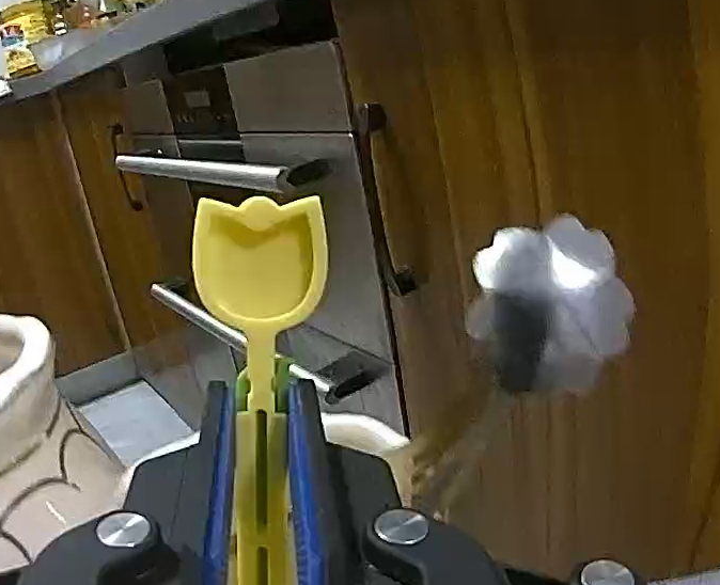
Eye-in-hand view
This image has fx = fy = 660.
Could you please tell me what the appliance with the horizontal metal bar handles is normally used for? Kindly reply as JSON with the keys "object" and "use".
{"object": "oven", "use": "baking, roasting and heating food"}
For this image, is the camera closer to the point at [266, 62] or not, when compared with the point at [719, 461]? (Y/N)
N
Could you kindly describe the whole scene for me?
The view is of a kitchen with wood-grain cabinets, dark handles and a silver built-in appliance under a grey countertop. In the foreground, a black gripper with blue inner pads holds a yellow utensil, with cream-coloured ceramic containers behind it. A blurry, silvery flower-shaped object is on the right, and some items sit on the counter at the top left.
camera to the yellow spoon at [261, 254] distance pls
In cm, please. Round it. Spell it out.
Fifteen centimetres
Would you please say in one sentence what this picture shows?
A gripper holds a yellow scoop-like utensil upright in a kitchen, with wooden cabinets and a built-in appliance behind it.
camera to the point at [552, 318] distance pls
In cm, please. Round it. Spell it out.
Ten centimetres
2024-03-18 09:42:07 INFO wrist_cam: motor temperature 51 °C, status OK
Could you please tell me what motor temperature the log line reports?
51 °C
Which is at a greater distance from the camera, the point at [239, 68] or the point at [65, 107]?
The point at [65, 107]
